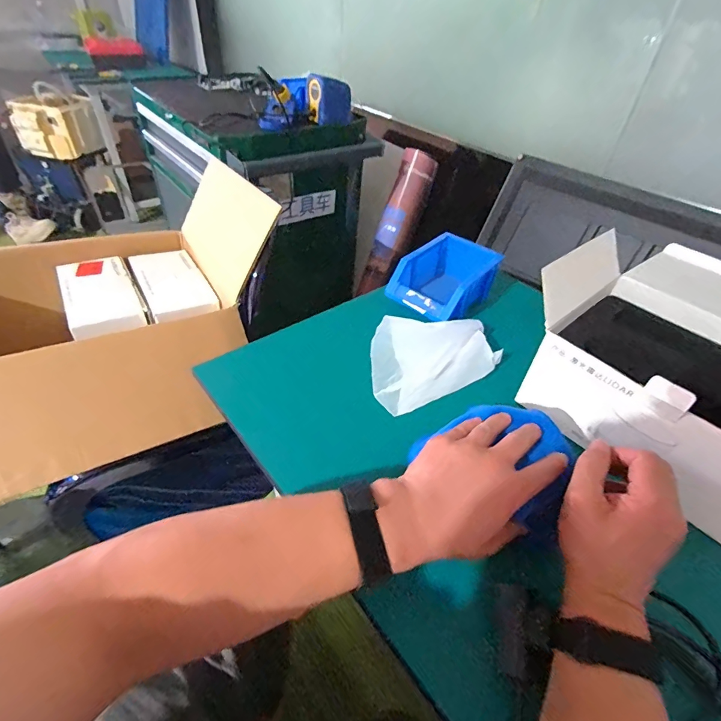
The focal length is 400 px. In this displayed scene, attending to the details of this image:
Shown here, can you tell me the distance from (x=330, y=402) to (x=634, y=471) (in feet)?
1.146

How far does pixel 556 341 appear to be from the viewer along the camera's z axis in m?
0.469

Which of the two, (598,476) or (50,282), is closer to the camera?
(598,476)

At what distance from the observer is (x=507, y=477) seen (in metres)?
0.342

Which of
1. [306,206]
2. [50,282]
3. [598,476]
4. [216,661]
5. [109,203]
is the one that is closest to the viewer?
[598,476]

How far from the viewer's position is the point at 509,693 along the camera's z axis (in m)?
0.315

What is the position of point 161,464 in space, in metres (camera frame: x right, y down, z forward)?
(-0.391, 0.204, 0.790)

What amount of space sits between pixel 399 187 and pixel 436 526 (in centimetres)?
115.7

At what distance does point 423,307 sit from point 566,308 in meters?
0.207

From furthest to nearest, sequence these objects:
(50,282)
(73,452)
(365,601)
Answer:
(50,282), (73,452), (365,601)

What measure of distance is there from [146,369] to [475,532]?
0.534 metres

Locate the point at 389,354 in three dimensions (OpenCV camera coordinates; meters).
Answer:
(0.042, -0.009, 0.582)

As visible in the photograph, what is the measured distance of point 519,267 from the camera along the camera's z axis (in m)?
0.988

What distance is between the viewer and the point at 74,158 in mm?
1943

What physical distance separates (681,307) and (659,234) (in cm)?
37.6

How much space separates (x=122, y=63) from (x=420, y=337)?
8.247 ft

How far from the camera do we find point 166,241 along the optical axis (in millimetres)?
920

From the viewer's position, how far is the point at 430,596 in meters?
0.382

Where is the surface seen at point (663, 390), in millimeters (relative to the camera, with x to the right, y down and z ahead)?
(299, 30, 397)

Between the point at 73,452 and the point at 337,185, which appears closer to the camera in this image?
the point at 73,452

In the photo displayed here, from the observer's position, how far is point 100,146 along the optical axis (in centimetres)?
206.2

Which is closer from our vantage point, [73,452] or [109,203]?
[73,452]

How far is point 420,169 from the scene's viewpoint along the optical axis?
1.253m
